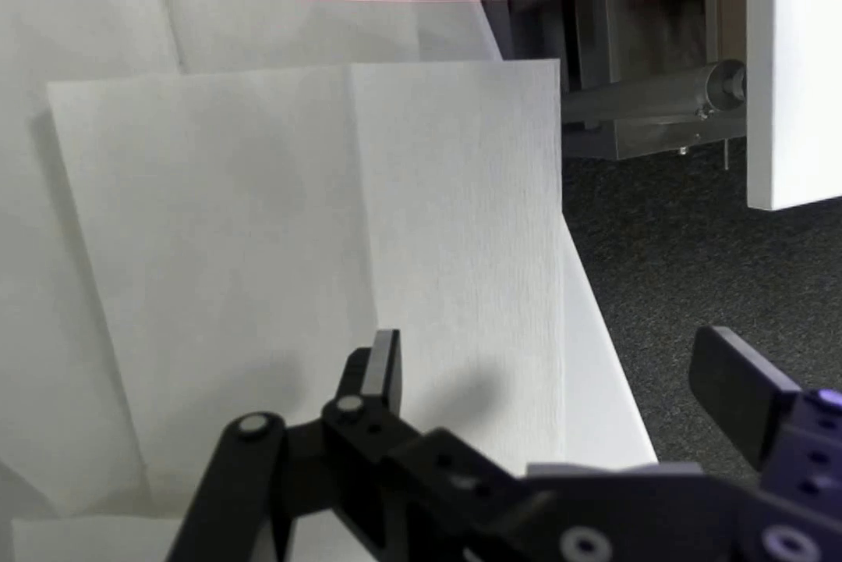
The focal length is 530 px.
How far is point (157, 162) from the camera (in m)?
0.163
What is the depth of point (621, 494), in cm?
8.2
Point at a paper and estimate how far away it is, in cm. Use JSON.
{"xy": [456, 118], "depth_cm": 17.6}
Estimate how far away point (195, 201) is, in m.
0.168
